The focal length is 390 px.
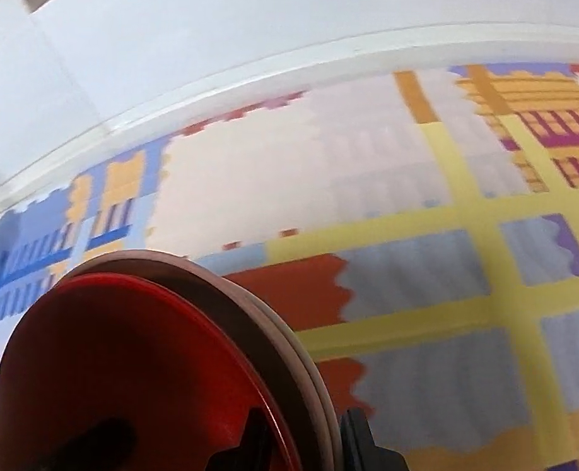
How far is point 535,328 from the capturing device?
0.689 feet

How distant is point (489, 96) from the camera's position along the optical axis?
1.218 feet

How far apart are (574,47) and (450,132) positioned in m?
0.27

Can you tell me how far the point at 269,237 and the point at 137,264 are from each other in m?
0.21

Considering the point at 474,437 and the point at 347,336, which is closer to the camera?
the point at 474,437

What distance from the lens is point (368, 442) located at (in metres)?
0.09

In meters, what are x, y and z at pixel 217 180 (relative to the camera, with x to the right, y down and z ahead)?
(-0.071, -0.056, 0.387)

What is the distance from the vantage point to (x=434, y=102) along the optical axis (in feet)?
1.25

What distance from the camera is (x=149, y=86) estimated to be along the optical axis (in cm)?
43.1

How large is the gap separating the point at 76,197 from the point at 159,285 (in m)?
0.44

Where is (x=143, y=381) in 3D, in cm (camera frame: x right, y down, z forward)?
(-5.6, 5.3, 13.2)

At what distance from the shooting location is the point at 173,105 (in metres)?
0.45

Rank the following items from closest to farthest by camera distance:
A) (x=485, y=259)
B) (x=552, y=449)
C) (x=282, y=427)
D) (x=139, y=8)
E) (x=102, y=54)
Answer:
(x=282, y=427), (x=552, y=449), (x=485, y=259), (x=139, y=8), (x=102, y=54)

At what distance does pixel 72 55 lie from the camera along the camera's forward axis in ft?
1.24

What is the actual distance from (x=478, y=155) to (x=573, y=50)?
27.4cm

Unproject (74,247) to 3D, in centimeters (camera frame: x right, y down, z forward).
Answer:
(-24.8, 0.3, 40.2)

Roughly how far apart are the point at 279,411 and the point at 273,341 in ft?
0.06

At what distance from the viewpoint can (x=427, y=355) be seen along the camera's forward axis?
8.69 inches

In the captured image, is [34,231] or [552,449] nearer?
[552,449]

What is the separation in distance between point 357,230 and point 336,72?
0.22 metres

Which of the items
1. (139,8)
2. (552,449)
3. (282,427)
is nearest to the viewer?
(282,427)

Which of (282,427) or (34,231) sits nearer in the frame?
(282,427)

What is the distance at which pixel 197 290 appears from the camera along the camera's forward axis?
99 millimetres
